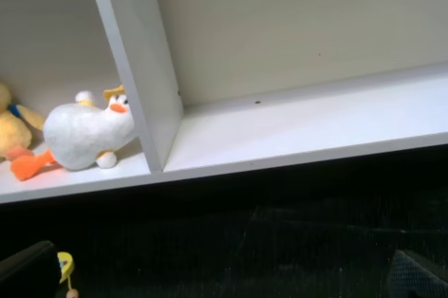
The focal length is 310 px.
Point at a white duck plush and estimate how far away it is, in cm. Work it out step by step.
Pixel: (87, 131)
Edge pixels: (66, 104), (76, 169)
Span in pixels = √((76 - 66)² + (169 - 104)²) = 66 px
True span ≈ 7.5 cm
Depth = focal length · true span / span in pixels = 310 · 7.5 / 66 = 35.2 cm
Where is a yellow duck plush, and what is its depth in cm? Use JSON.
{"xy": [5, 134], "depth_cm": 43.0}
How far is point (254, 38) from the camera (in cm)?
45.0
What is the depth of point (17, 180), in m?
0.380
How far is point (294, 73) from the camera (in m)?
0.472
